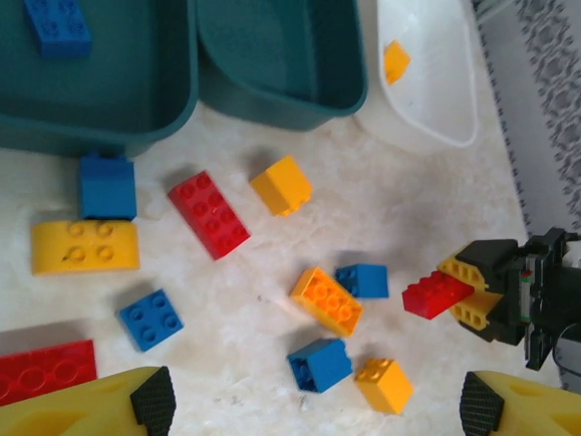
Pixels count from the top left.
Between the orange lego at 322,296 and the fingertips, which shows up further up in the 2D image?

the orange lego at 322,296

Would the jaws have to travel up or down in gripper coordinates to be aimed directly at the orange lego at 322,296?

down

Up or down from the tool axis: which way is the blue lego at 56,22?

up

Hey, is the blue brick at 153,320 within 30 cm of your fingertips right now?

yes

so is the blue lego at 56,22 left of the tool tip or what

yes

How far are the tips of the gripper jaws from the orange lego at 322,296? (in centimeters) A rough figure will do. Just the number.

25

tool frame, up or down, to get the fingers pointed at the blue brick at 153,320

down

